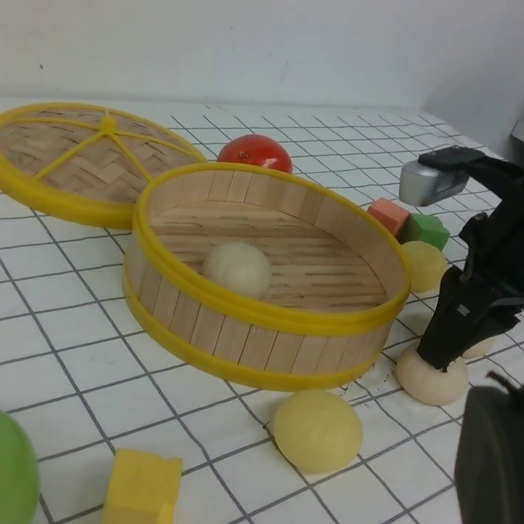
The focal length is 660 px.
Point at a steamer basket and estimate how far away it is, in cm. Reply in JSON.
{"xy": [255, 319], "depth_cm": 42.4}
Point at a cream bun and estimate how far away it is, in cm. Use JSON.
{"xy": [430, 382], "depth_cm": 47.8}
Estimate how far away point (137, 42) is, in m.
0.78
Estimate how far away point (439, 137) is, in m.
1.09
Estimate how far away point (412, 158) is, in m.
0.96
